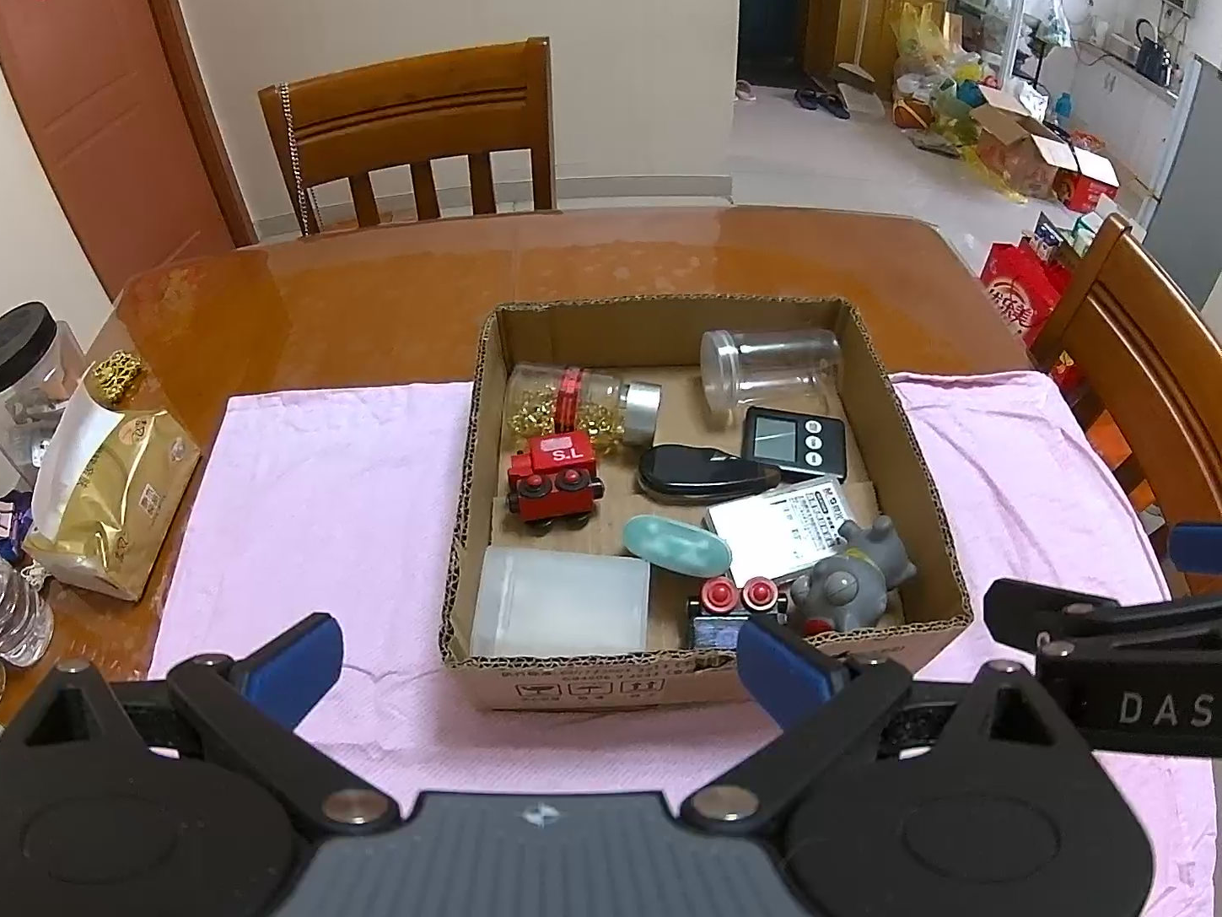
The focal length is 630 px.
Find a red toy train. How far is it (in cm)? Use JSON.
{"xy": [554, 481], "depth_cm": 34.6}
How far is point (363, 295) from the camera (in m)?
0.54
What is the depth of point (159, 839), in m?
0.05
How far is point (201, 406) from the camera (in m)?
0.47
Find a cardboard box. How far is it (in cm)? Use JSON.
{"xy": [629, 337], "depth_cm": 42.1}
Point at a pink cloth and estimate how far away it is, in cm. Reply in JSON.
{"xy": [325, 504], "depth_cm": 40.3}
